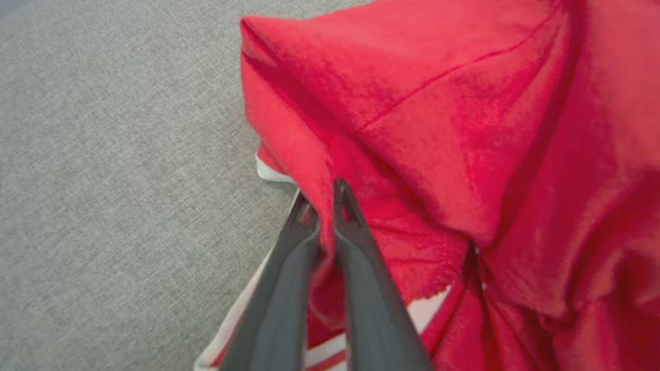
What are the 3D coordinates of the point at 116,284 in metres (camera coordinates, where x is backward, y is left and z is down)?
(-0.110, 0.086, 0.041)

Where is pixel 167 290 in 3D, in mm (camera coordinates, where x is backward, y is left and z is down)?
(-112, 66, 42)

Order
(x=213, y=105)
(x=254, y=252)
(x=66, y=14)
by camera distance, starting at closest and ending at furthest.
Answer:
1. (x=254, y=252)
2. (x=213, y=105)
3. (x=66, y=14)

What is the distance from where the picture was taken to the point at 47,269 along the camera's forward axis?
0.109 meters

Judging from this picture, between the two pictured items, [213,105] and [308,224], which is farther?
[213,105]

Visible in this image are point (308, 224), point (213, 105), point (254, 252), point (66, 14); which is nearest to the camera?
point (308, 224)

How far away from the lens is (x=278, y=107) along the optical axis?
0.104 metres

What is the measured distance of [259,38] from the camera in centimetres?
9.8

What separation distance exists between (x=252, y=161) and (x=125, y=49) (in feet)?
0.351

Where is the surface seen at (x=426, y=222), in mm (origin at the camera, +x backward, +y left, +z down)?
(-106, -35, 13)

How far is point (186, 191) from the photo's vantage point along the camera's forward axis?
125 mm

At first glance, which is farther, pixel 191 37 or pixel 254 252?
pixel 191 37

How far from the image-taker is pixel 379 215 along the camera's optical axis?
0.351 ft

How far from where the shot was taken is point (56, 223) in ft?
0.377

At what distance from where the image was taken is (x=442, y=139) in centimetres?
9.2

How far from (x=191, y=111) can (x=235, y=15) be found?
72 millimetres

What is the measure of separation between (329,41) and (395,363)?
9.0 cm

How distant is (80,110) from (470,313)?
20.2 cm

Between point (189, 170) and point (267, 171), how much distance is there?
0.124 ft

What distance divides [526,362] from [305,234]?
0.089m

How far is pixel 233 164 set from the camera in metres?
0.130

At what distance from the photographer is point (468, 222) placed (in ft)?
0.321

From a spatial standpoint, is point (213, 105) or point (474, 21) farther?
point (213, 105)
